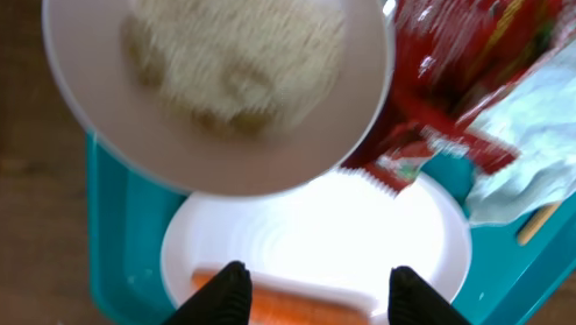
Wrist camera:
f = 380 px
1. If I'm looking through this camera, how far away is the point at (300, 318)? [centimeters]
The depth is 25.8 centimeters.
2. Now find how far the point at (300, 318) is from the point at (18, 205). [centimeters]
It comes to 18.9 centimeters.
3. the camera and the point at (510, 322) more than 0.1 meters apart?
yes
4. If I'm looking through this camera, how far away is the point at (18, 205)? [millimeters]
The camera is 241 millimeters from the point at (18, 205).
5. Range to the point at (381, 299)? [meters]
0.274 meters, roughly.
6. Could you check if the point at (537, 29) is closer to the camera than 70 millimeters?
no
